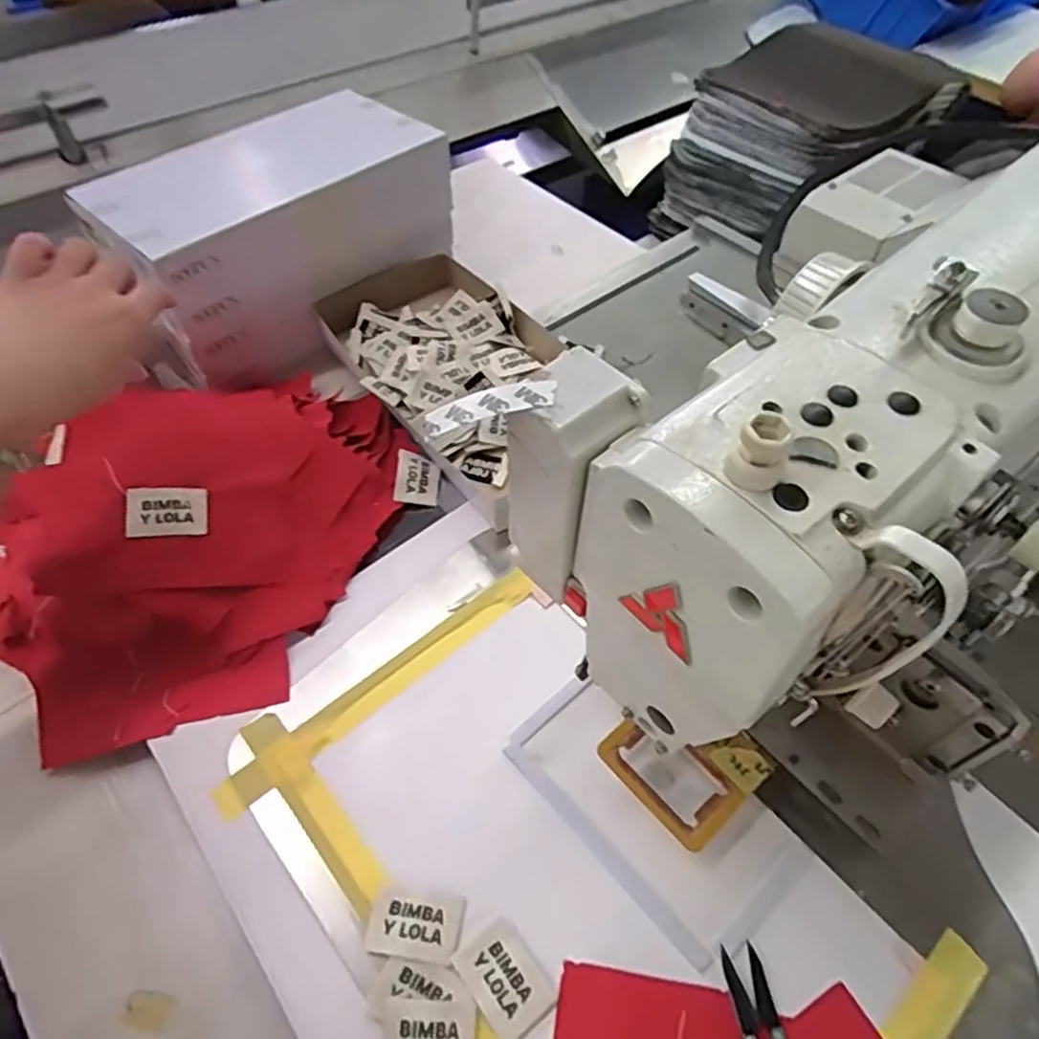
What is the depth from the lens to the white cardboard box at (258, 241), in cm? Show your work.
Edges: (106, 246), (437, 128)
Real size across the line of sight ≈ 34.6 cm
Size in the image = √((437 - 106)² + (246 - 128)²) = 351 px
Focal length ≈ 690 px
Depth = focal length × real size / size in the image = 690 × 34.6 / 351 = 68.0 cm
